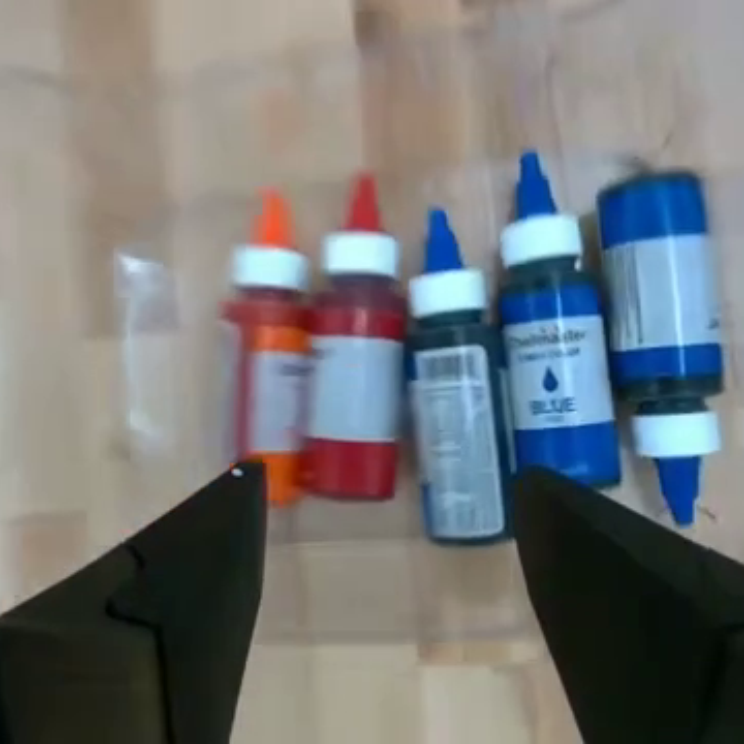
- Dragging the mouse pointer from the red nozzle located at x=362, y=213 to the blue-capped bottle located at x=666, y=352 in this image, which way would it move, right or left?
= right
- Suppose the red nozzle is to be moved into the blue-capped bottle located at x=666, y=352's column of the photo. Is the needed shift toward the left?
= no
